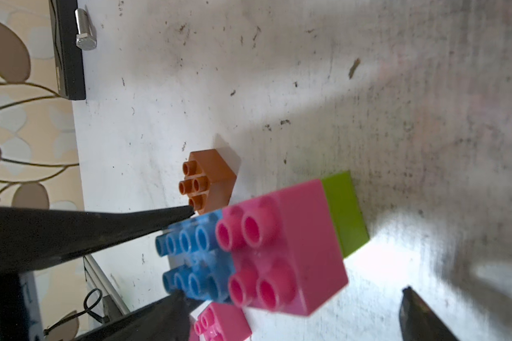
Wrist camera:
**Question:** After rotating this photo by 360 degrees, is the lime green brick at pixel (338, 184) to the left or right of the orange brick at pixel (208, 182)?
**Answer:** Right.

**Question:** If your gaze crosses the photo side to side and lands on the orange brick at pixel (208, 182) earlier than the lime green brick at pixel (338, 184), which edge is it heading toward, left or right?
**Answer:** Right.

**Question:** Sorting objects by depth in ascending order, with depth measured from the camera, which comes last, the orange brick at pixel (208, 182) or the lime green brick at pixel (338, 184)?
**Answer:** The orange brick.

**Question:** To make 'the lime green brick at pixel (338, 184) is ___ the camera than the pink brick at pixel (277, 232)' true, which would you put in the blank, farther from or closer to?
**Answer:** Farther from.

